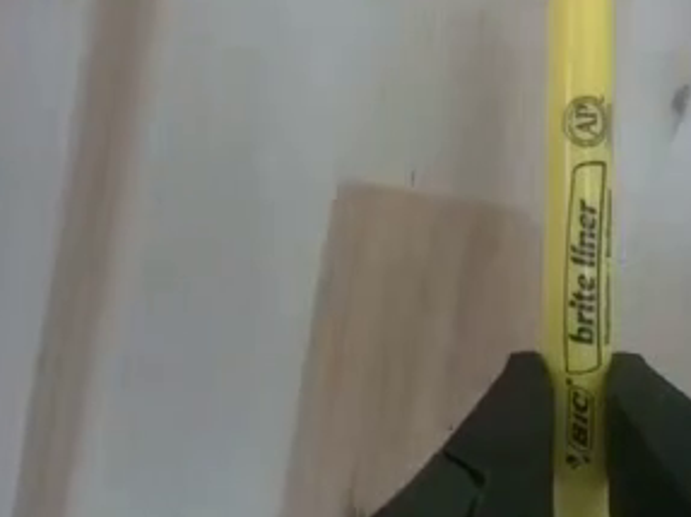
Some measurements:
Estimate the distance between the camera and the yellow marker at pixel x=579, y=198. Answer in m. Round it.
0.10

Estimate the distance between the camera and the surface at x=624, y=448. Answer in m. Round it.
0.08

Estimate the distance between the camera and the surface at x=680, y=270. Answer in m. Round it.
0.13

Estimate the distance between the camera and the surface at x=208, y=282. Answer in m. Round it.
0.14

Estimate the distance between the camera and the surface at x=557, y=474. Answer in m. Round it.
0.09

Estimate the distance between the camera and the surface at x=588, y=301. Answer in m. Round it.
0.10

